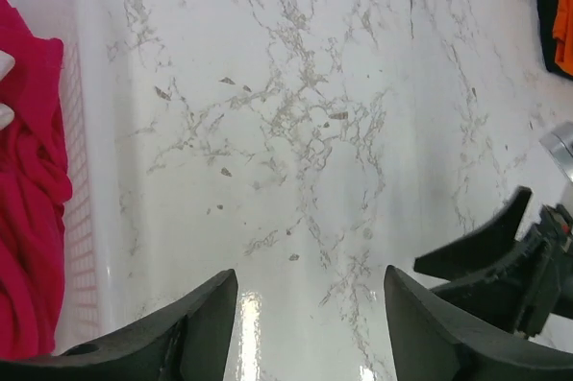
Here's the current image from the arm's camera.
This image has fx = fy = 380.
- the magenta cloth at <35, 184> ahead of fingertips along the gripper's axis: 9 cm.
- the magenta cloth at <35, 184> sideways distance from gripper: Left by 17 cm.
